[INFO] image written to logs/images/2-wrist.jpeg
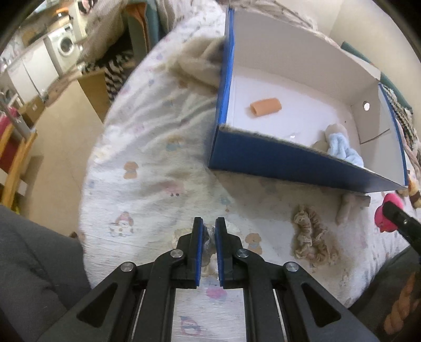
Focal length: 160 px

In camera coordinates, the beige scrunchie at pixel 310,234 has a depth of 0.178 meters.
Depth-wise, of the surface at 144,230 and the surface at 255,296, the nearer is the surface at 255,296.
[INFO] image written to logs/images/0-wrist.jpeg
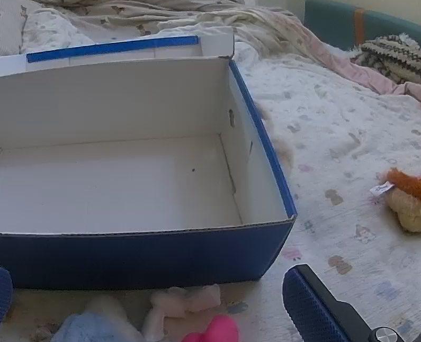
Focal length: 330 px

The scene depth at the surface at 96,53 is 0.565 meters.
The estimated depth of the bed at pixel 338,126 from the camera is 0.618 meters.
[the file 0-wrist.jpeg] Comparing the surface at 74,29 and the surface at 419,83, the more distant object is the surface at 74,29.
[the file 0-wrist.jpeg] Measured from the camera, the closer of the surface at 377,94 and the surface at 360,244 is the surface at 360,244.
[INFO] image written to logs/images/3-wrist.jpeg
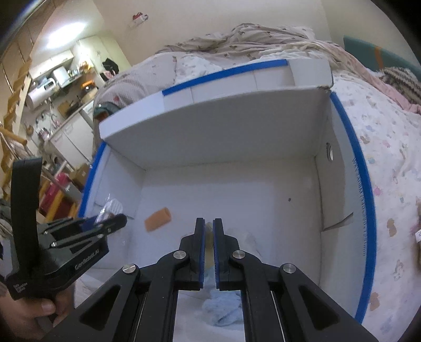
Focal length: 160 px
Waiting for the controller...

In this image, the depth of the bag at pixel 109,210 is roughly 0.183 meters.
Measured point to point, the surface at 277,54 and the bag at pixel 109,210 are 1.060 meters apart.
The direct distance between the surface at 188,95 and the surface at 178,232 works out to 0.335 meters.
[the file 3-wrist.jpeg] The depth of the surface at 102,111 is 0.440 meters.
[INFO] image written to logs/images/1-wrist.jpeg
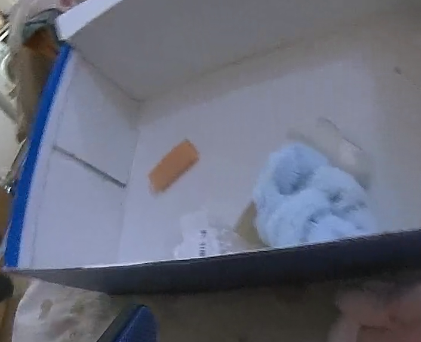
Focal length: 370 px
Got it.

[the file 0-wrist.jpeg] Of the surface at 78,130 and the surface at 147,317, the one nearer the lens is the surface at 147,317.
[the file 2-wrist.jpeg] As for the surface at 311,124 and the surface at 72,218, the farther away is the surface at 72,218.
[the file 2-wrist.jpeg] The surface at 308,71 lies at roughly 0.221 meters from the camera.
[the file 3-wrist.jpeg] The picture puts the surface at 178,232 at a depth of 0.243 meters.
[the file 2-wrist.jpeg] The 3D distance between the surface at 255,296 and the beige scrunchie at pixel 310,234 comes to 0.176 meters.
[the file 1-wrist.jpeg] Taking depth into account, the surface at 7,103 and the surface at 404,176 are 3.054 meters apart.
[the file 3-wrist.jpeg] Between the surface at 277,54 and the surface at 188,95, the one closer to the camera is the surface at 188,95.
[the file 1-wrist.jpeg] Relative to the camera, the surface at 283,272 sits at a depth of 0.178 meters.
